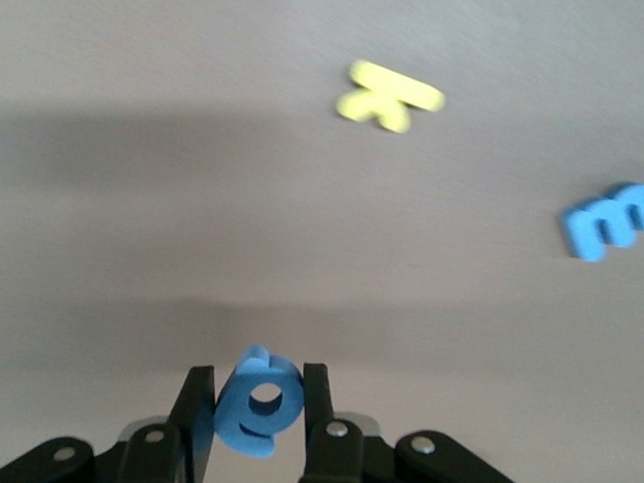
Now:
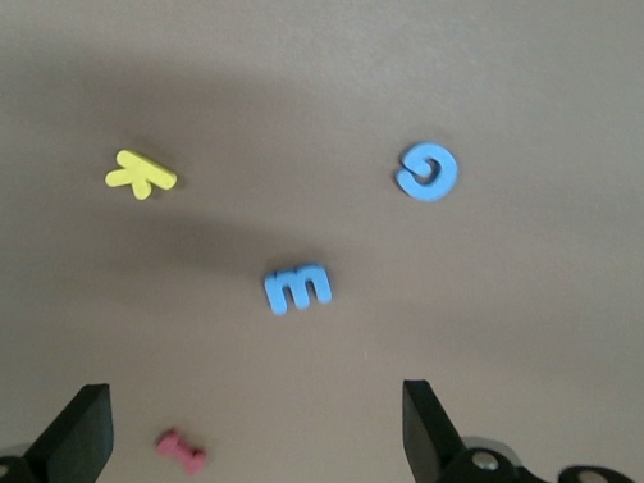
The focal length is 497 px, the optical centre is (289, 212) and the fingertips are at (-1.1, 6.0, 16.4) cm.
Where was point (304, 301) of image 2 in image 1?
[627, 235]
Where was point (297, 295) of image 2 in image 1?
[617, 228]
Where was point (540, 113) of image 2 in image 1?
out of view
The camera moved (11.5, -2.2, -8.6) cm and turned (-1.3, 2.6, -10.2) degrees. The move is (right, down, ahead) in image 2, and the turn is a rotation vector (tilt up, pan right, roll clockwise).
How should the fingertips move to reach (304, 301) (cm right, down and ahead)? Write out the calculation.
Same point in image 1: (627, 235)
Lens distortion: small
Corrected for the turn = (627, 235) rotated by (1.3, -2.6, 10.2) degrees = (586, 279)
Shift in x = 586 - 304 = 282 px
Pixels from centre = 586 - 289 = 297 px
Depth = (focal length · move right - pixels from centre · move ahead) / shift = (497 · 11.5 - 297 · (-8.6)) / 282 = (5715.5 - (-2554.2)) / 282 = 8269.7 / 282 = 29.3 cm
Right of the camera = (x - centre x) · depth / focal length = (304 - 289) · 29.3 / 497 = 0.9 cm
Down from the camera = (y - centre y) · depth / focal length = (301 - 212) · 29.3 / 497 = 5.2 cm
From the fingertips = (right, down, depth) - fingertips = (0.9, 5.2, 29.3) - (-1.1, 6.0, 16.4) = (2.0, -0.8, 12.9) cm
Between the fingers? no
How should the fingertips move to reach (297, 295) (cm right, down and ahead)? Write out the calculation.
Same point in image 1: (617, 228)
Lens distortion: small
Corrected for the turn = (617, 228) rotated by (1.3, -2.6, 10.2) degrees = (578, 271)
Shift in x = 578 - 297 = 281 px
Pixels from centre = 578 - 289 = 289 px
Depth = (focal length · move right - pixels from centre · move ahead) / shift = (497 · 11.5 - 289 · (-8.6)) / 281 = (5715.5 - (-2485.4)) / 281 = 8200.9 / 281 = 29.2 cm
Right of the camera = (x - centre x) · depth / focal length = (297 - 289) · 29.2 / 497 = 0.5 cm
Down from the camera = (y - centre y) · depth / focal length = (295 - 212) · 29.2 / 497 = 4.9 cm
From the fingertips = (right, down, depth) - fingertips = (0.5, 4.9, 29.2) - (-1.1, 6.0, 16.4) = (1.6, -1.1, 12.8) cm
Between the fingers? no
